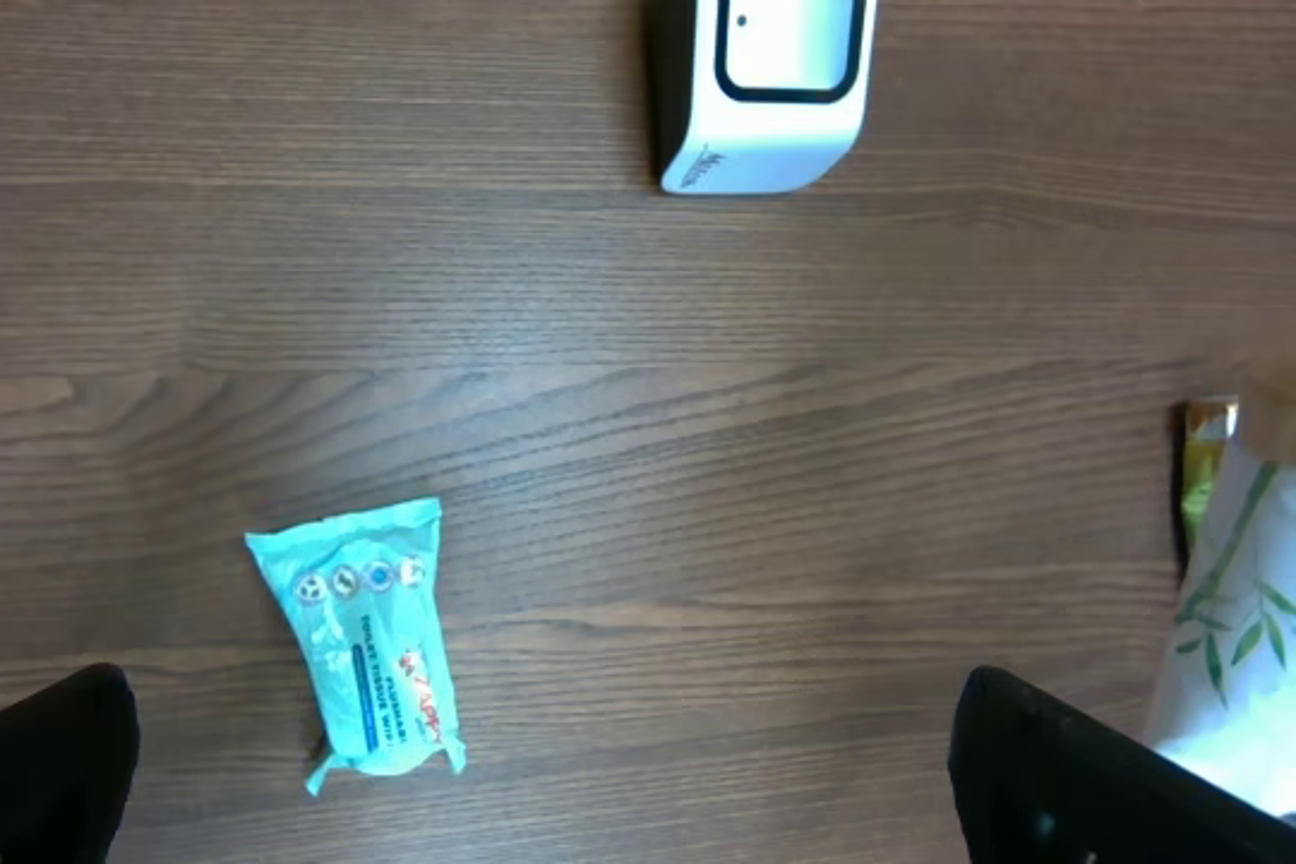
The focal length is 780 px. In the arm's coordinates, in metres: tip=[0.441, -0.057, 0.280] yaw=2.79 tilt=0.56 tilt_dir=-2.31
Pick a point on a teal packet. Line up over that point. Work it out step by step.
Teal packet: pixel (349, 565)
Spot straight below the gripper: (396, 541)
Gap right in the picture: about -0.021 m
Gap up in the picture: about -0.010 m
Picture right, in the arm's axes = (cos(yaw), sin(yaw)) = (cos(2.79), sin(2.79)) = (-0.939, 0.344)
Picture up, in the arm's axes = (-sin(yaw), cos(yaw)) = (-0.344, -0.939)
Move = gap right * picture right + gap up * picture up = -0.021 * (-0.939, 0.344) + (-0.010) * (-0.344, -0.939) = (0.023, 0.002) m
Target = tip + move = (0.441, -0.057) + (0.023, 0.002) = (0.464, -0.055) m
Length of the move = sqrt(0.023^2 + 0.002^2) = 0.023 m
Lined up before moving (within 0.02 m)? 0.023 >= 0.02, so no
